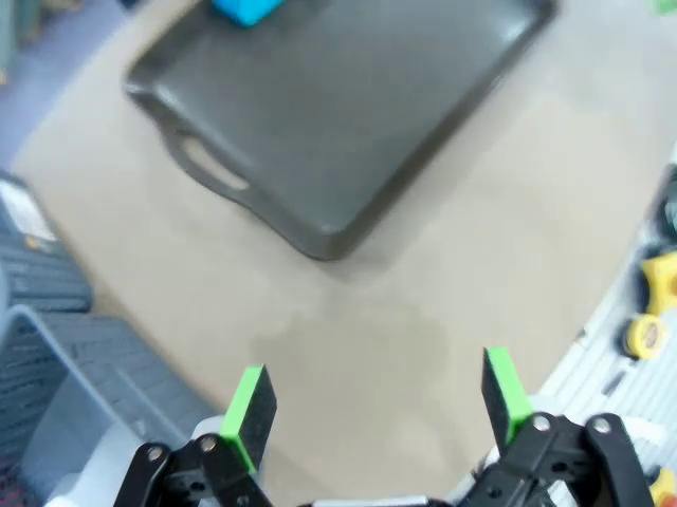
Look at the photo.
Input: how far is it the surface at [551, 261] to the dark tray at pixel [349, 117]
Output: ~0.225 meters
Input: What's the distance to the dark tray at pixel [349, 117] from the camera position?
Output: ~0.321 meters
Input: Tell me the distance from the viewpoint to the surface at [420, 485].
Output: ~0.306 meters
Input: Length of the straight line joining the surface at [35, 116] and the surface at [452, 334]?
Output: ~1.953 meters
Input: What's the straight distance from the surface at [278, 368] over to the surface at [48, 196]?
Output: ~0.307 meters
Input: What is the distance between the camera and the surface at [48, 196]?
Output: ~0.324 meters
Input: For this image, determine the depth of the surface at [104, 348].
Output: ~0.240 meters
Input: quick q: the surface at [551, 261] under 0.7 meters from the cam? Yes or no?
Output: Yes
